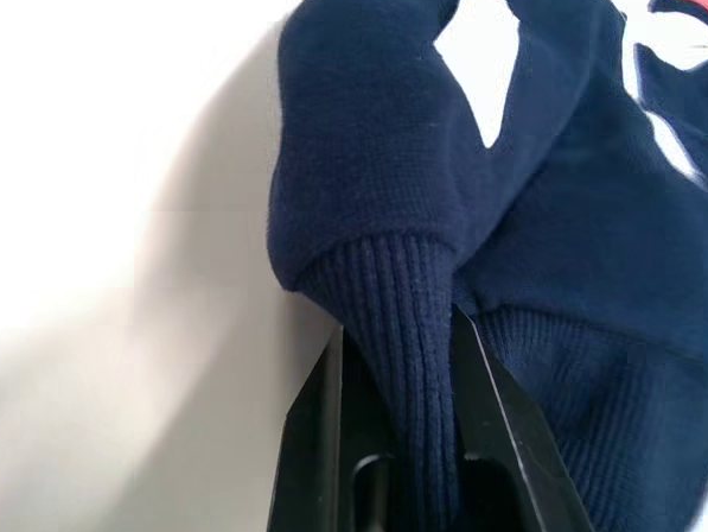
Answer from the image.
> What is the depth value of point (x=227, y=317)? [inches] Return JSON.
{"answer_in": 4.1}
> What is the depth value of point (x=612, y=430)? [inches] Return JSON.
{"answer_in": 3.5}
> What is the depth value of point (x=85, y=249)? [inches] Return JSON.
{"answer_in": 3.9}
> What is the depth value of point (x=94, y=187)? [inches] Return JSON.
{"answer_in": 4.1}
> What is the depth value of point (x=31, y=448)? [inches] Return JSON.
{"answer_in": 3.2}
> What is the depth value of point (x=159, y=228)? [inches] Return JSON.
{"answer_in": 4.2}
